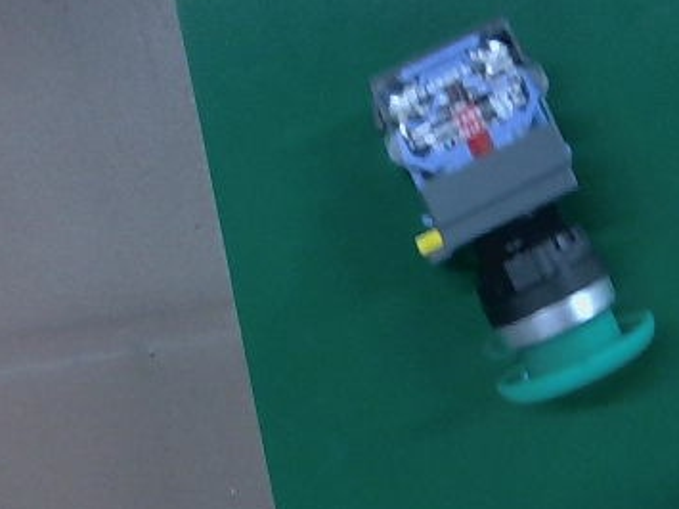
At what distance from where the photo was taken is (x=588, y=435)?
211 mm

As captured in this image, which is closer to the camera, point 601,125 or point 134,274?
point 601,125

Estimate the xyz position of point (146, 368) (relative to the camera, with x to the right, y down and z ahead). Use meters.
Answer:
(-0.063, 0.038, 0.301)

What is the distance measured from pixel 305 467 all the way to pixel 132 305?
0.105 metres

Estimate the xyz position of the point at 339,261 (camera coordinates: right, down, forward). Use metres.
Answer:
(0.000, 0.002, 0.215)

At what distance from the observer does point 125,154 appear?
29.5 centimetres

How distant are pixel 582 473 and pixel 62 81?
20.1 cm

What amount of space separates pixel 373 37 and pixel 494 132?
1.56 inches

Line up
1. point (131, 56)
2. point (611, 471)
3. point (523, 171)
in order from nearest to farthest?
point (523, 171) < point (611, 471) < point (131, 56)

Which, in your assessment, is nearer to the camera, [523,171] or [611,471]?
[523,171]

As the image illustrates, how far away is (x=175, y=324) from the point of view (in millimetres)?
298

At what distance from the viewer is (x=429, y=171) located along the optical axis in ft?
0.633

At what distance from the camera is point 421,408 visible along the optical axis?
8.50 inches

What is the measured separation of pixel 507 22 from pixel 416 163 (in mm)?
42

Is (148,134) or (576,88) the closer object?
(576,88)

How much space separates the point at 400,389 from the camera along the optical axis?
8.50 inches

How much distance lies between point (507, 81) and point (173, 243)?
0.143 metres

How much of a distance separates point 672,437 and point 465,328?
0.191ft

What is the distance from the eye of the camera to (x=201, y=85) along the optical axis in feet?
0.705

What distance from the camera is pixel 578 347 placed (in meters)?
0.199

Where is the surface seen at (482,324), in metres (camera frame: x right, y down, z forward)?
(0.035, 0.017, 0.212)

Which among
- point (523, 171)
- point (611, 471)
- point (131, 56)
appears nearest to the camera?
point (523, 171)

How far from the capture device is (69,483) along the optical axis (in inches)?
12.17
